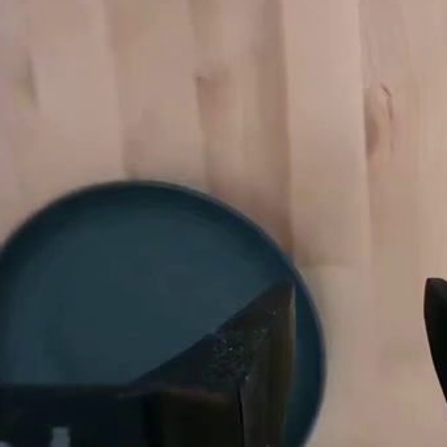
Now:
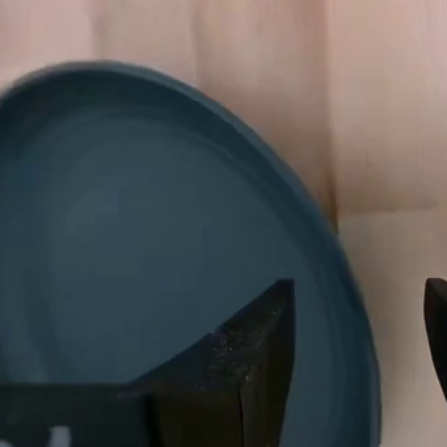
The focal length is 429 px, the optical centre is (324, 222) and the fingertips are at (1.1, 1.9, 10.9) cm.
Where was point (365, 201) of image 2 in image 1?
[312, 256]
